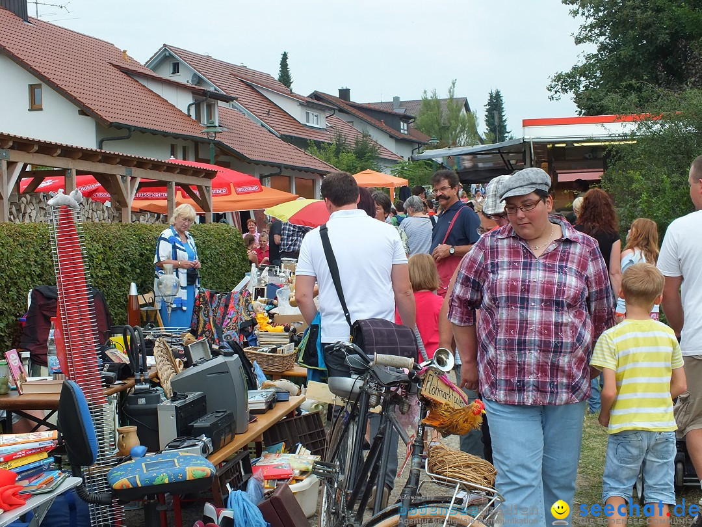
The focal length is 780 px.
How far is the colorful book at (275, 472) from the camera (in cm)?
496.3
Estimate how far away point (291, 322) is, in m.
8.49
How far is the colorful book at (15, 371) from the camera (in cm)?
485.5
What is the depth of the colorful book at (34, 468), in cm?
372.5
